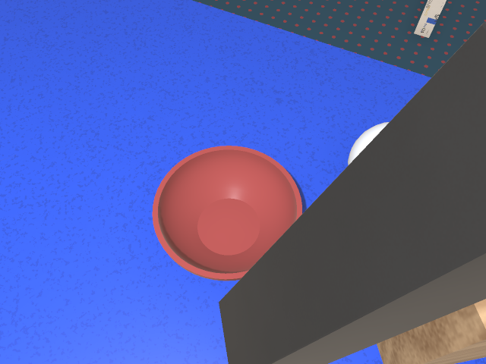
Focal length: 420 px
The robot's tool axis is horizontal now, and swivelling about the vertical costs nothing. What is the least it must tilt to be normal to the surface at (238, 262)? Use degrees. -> 52 deg.
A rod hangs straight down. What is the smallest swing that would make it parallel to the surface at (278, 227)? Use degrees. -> 47 deg.
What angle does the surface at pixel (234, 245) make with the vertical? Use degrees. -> 90 deg.
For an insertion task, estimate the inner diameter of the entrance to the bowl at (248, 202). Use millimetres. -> 85 millimeters.
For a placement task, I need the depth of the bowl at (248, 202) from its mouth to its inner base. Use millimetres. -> 28 millimeters.
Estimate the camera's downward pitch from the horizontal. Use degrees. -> 59 deg.
